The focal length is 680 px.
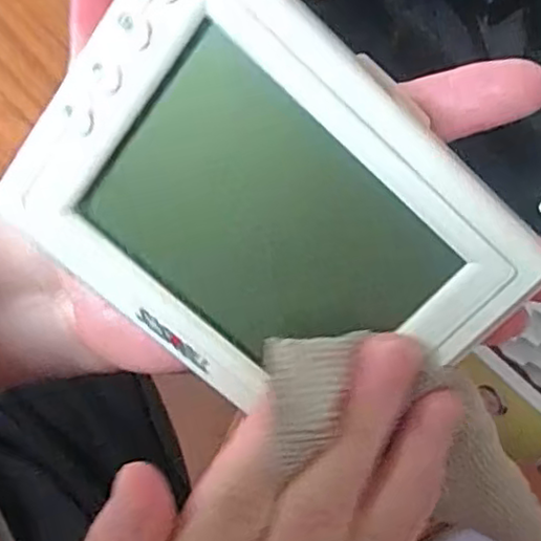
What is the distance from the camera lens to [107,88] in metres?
0.169

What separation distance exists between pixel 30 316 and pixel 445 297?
0.522 feet

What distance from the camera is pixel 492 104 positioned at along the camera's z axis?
0.167 meters

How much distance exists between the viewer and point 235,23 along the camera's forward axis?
0.510 ft

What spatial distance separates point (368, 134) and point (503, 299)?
0.050 meters

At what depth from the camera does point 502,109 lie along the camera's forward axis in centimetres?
16.6

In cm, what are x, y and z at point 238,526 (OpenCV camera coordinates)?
(-0.7, 6.4, 16.6)

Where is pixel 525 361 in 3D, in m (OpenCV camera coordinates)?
(0.296, 0.105, 0.738)

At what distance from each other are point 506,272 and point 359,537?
0.079 metres

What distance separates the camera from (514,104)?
16.4 cm

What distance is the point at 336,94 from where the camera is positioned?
15.3cm

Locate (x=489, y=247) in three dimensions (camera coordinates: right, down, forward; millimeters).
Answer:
(51, -5, 153)

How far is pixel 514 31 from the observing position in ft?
2.360

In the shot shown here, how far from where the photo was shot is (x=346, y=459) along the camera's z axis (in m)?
0.161

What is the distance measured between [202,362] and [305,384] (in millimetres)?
38

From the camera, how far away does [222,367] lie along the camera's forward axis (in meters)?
0.185
